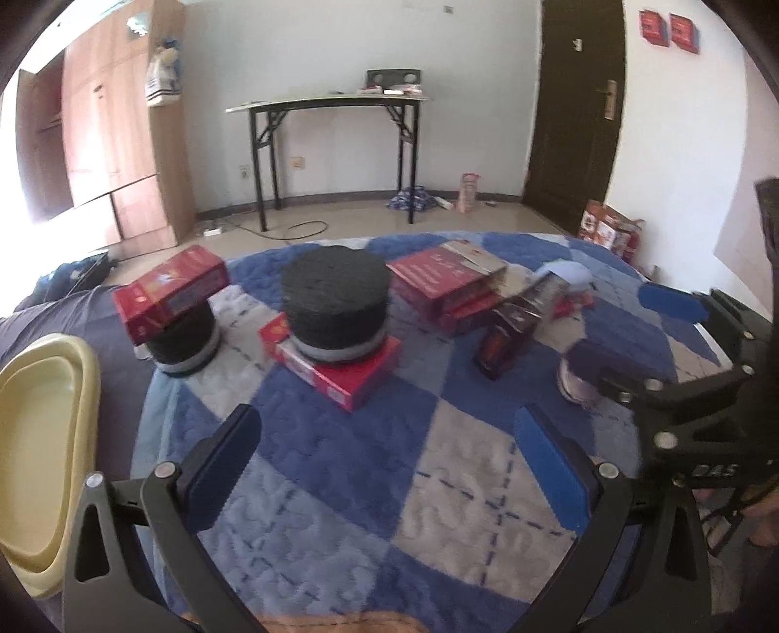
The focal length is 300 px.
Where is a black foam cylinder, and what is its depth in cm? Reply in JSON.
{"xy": [336, 307], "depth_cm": 15.2}
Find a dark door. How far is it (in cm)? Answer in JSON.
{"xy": [575, 112], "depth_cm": 125.0}
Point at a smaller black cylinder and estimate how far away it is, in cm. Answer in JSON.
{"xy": [183, 341], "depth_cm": 17.7}
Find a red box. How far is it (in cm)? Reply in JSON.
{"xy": [351, 375], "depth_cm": 17.6}
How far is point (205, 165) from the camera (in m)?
1.442
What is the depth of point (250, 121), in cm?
107.4
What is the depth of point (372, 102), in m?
1.194
